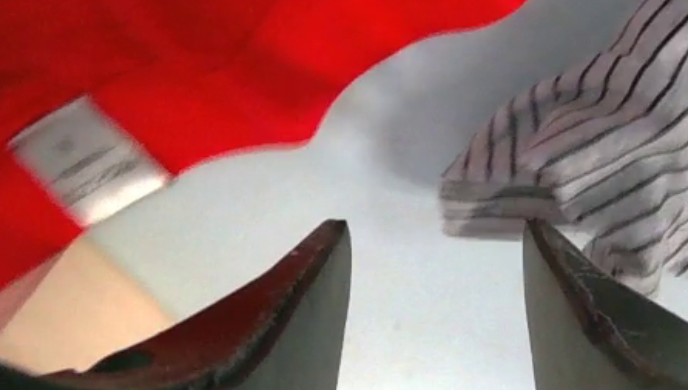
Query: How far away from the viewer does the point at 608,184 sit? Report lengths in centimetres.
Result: around 15.0 cm
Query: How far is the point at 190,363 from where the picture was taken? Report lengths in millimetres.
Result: around 75 mm
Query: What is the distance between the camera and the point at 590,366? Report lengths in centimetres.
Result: around 8.1 cm
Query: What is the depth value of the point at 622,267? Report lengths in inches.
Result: around 6.4 in
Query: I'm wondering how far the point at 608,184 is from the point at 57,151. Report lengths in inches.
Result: around 5.9 in
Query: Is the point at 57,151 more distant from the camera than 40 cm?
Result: no
